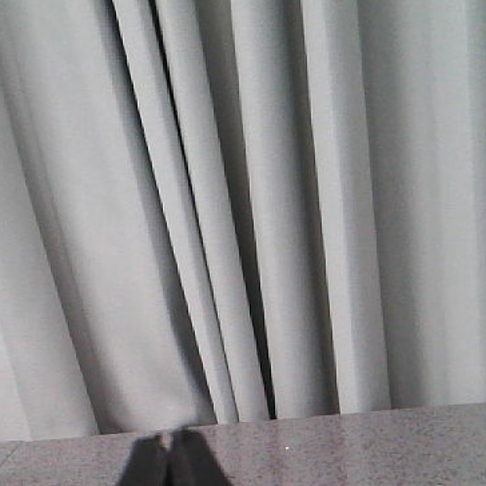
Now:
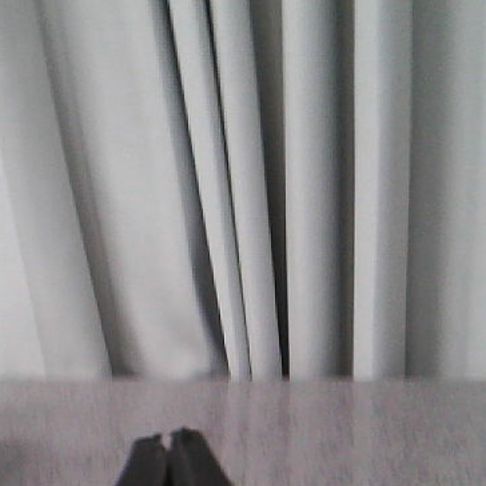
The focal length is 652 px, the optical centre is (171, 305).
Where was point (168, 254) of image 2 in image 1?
[144, 303]
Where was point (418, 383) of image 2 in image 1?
[405, 413]
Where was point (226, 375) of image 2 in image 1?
[214, 420]
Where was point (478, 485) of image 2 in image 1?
out of view
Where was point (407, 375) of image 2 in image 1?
[394, 407]
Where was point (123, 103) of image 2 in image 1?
[86, 160]
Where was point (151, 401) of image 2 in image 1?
hidden
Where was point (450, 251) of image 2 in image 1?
[421, 275]
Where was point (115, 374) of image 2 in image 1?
[102, 430]
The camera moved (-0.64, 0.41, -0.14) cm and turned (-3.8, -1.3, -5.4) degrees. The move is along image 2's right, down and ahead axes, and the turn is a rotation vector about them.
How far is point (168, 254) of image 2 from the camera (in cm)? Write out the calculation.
Match in image 1: (144, 303)
Lens distortion: small
With the camera's turn undone = (144, 303) rotated by (3.8, 1.3, 5.4) degrees = (161, 258)
Disparity in x = 161 - 168 = -7 px, too small to triangulate
Depth by eye ≈ 62.5 cm
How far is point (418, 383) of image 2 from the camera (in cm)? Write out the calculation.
Match in image 1: (405, 413)
Lens distortion: small
With the camera's turn undone = (405, 413) rotated by (3.8, 1.3, 5.4) degrees = (410, 392)
Disparity in y = 392 - 383 = 9 px, too small to triangulate
Depth by eye ≈ 58.2 cm
